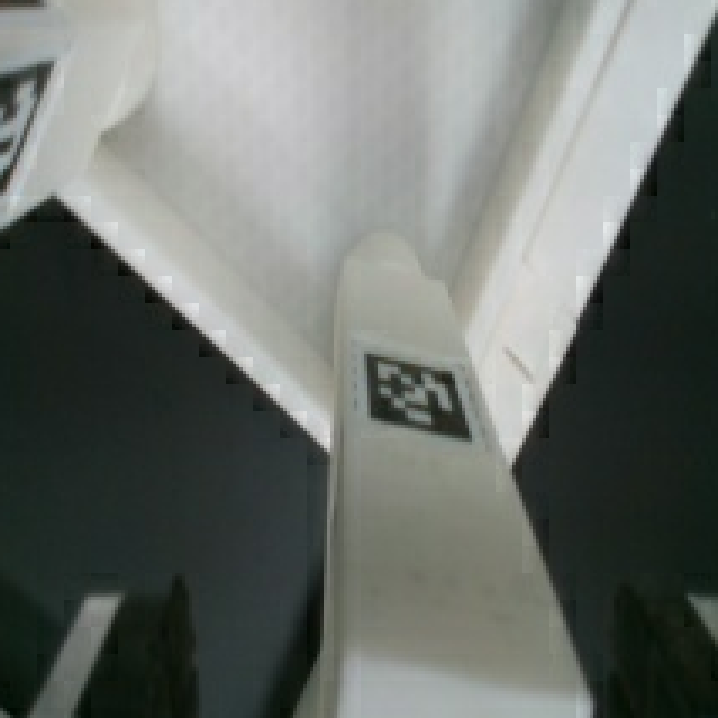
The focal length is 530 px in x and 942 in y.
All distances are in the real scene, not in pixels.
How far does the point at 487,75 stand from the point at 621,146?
4.4 centimetres

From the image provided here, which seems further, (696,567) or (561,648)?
(696,567)

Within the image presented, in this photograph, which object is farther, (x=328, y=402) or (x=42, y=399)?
(x=42, y=399)

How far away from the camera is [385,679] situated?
0.064m

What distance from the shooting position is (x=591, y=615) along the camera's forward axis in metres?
0.217

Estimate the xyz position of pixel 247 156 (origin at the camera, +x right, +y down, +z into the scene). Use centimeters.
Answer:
(-3.7, -3.8, 17.7)

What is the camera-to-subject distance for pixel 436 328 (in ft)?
0.450

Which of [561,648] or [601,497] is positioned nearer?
[561,648]

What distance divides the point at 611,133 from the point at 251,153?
0.111 m

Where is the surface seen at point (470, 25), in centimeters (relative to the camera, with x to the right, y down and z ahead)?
(3.6, -6.0, 17.0)

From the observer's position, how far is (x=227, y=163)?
0.177 meters

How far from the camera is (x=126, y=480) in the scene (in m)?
0.201

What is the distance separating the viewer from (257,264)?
18.5cm

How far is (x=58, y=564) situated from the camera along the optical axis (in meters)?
0.207

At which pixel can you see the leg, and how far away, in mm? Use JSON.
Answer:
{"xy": [416, 487], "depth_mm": 88}

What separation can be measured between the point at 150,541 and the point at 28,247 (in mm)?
72

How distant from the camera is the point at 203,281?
164 mm

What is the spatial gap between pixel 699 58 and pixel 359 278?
122 millimetres
